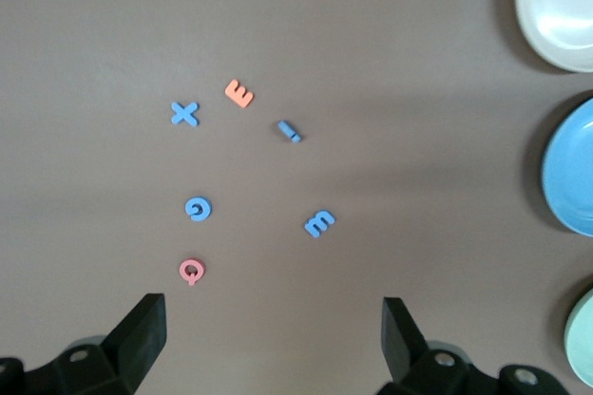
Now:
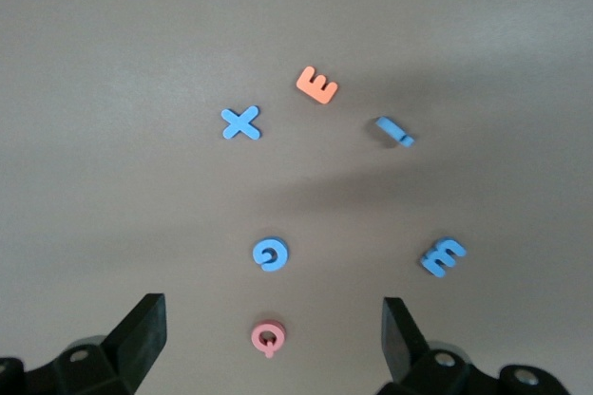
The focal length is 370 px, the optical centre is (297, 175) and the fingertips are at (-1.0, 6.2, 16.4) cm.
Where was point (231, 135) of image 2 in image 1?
[177, 121]
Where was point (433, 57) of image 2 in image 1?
[320, 84]
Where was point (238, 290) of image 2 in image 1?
[172, 233]
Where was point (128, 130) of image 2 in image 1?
[104, 110]
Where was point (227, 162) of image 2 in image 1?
[173, 140]
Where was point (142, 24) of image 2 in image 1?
[121, 36]
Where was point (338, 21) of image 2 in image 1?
[257, 52]
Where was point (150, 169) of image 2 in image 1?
[117, 140]
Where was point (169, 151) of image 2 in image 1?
[132, 128]
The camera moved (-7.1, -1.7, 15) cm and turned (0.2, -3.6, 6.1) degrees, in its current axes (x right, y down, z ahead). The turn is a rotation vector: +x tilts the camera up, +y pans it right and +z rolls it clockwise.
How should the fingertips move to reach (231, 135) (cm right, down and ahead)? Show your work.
Match in image 1: (177, 121)
Lens distortion: small
Corrected for the turn = (177, 121) rotated by (-0.2, 3.6, -6.1) degrees = (197, 135)
Disparity in x = 197 - 231 = -34 px
Pixels from centre = 197 - 297 = -100 px
Depth = (focal length * move right - pixels from centre * move ahead) / disparity = (370 * (-7.1) - (-100) * 15) / (-34) = (-2627 - (-1500)) / (-34) = -1127 / (-34) = 33.1 cm
Right of the camera = (x - centre x) * depth / focal length = (231 - 297) * 33.1 / 370 = -5.9 cm
Down from the camera = (y - centre y) * depth / focal length = (135 - 175) * 33.1 / 370 = -3.6 cm
From the fingertips = (right, down, depth) - fingertips = (-5.9, -3.6, 33.1) - (-1.0, 6.2, 16.4) = (-4.9, -9.8, 16.7) cm
Would closing now pinch that exact spot? no
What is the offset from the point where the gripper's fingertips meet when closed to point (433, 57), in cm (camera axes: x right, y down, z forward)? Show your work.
Match in image 1: (320, 84)
Lens distortion: small
Corrected for the turn = (320, 84) rotated by (-0.2, 3.6, -6.1) degrees = (334, 82)
Disparity in x = 334 - 433 = -99 px
Pixels from centre = 334 - 297 = 37 px
Depth = (focal length * move right - pixels from centre * move ahead) / disparity = (370 * (-7.1) - 37 * 15) / (-99) = (-2627 - 555) / (-99) = -3182 / (-99) = 32.1 cm
Right of the camera: about 11.9 cm
Down from the camera: about -10.4 cm
From the fingertips = (right, down, depth) - fingertips = (11.9, -10.4, 32.1) - (-1.0, 6.2, 16.4) = (12.9, -16.6, 15.7) cm
Would closing now pinch that exact spot? no
